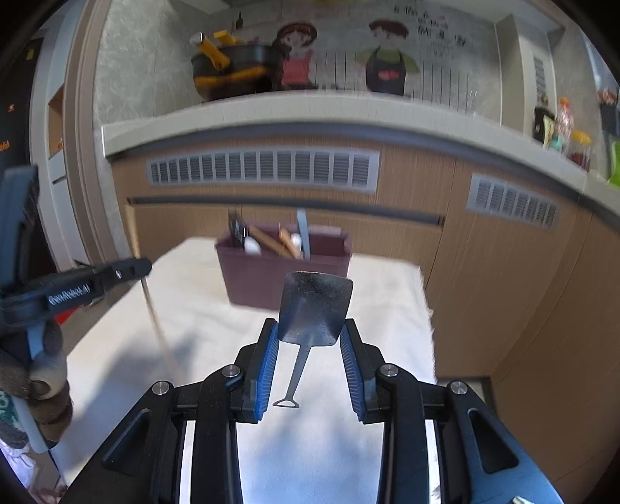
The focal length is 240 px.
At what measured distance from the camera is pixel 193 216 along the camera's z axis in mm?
554

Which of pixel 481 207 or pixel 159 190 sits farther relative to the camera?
pixel 159 190

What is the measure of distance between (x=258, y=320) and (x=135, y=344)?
0.20 m

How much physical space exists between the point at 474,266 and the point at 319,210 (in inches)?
14.79

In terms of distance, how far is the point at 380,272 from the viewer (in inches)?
17.40

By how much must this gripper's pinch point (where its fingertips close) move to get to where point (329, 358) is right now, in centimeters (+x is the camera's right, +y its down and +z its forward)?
(2.5, 8.4, 15.5)

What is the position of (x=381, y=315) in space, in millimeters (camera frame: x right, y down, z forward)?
(109, 79, 342)

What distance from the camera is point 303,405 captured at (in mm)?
228

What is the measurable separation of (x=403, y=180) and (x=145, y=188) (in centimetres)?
66.2

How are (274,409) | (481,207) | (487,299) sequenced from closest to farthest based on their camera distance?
(274,409) < (481,207) < (487,299)

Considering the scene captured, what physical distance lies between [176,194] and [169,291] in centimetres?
28.4

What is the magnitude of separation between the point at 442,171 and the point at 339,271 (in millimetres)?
292

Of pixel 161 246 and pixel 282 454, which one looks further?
pixel 161 246

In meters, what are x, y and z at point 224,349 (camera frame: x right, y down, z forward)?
(-0.112, 0.115, 0.290)

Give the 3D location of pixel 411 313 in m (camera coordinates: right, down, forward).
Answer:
(0.159, 0.078, 0.341)

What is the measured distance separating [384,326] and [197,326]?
0.27m

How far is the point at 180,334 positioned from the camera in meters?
0.30

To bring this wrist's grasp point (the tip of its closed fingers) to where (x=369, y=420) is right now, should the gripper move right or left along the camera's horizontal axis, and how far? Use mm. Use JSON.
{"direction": "right", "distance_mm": 19}

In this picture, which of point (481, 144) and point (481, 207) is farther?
point (481, 207)

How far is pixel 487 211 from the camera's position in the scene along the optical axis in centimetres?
38.5

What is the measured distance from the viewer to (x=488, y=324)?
0.52 metres

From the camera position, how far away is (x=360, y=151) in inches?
15.72

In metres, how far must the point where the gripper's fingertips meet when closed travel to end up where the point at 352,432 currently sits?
0.16

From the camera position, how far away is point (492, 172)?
0.34 metres

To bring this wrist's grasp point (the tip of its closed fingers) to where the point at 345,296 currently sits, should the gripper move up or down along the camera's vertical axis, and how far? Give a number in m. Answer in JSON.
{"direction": "up", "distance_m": 0.021}

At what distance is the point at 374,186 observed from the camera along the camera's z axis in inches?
16.81

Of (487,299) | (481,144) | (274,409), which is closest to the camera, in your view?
(274,409)
